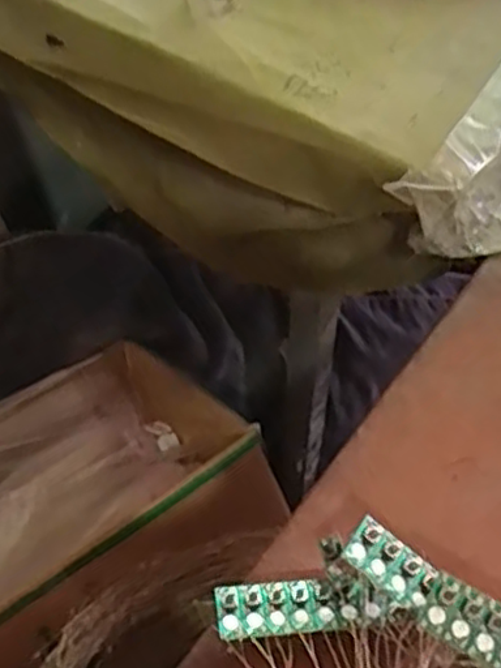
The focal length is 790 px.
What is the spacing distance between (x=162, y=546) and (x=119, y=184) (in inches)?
11.32

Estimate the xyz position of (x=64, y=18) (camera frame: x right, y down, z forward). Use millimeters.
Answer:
(-121, -204, 506)

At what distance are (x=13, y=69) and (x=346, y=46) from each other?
31.2 cm

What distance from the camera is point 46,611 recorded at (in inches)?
22.21

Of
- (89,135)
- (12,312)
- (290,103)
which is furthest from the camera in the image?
(12,312)

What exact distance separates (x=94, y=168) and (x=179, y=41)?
0.204 metres

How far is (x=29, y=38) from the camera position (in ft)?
1.709

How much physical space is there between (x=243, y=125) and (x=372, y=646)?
0.936 feet

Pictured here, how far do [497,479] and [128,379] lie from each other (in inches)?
21.16

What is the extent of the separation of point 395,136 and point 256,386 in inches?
18.01

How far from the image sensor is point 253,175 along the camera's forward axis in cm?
46.7

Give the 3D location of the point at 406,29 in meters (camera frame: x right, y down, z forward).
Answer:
(0.091, -0.179, 0.471)

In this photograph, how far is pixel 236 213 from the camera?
1.803 ft

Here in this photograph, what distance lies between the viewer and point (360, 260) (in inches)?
20.72

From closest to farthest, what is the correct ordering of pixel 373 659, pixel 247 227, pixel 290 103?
pixel 373 659 → pixel 290 103 → pixel 247 227

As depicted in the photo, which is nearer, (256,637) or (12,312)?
(256,637)

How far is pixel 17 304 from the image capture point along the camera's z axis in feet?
2.684

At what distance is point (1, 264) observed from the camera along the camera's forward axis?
2.644 ft

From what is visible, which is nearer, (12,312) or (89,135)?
(89,135)

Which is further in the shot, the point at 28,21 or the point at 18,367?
the point at 18,367

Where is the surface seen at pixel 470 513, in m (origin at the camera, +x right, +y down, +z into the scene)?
(0.097, 0.080, 0.356)

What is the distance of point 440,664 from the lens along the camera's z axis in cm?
28.8

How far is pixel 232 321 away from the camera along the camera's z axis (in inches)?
33.43
